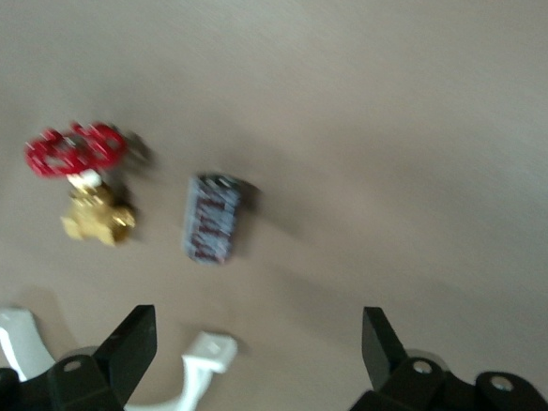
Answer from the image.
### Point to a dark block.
column 211, row 216

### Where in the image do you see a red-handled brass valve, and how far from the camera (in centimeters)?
column 78, row 181, 21.3 centimetres

